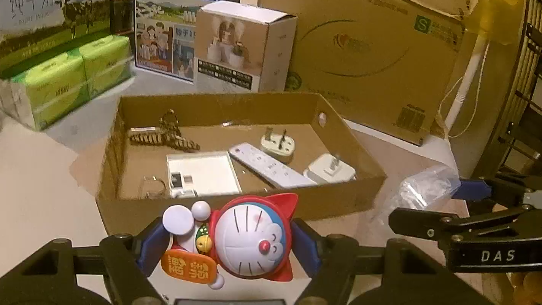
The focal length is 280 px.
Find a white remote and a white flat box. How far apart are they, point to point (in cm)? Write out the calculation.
White remote: at (268, 166), depth: about 38.6 cm
White flat box: at (204, 173), depth: about 38.1 cm
Offset across the image: about 8.8 cm
Depth offset = 38.6 - 38.1 = 0.5 cm
Distance = sqrt(offset across the image^2 + depth offset^2) = sqrt(8.8^2 + 0.5^2) = 8.8 cm
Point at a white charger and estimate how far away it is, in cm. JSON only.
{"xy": [331, 170], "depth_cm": 36.6}
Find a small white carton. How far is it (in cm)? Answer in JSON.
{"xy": [245, 46], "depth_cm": 41.7}
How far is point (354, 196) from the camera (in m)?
0.325
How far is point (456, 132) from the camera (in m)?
0.810
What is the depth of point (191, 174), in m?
0.377
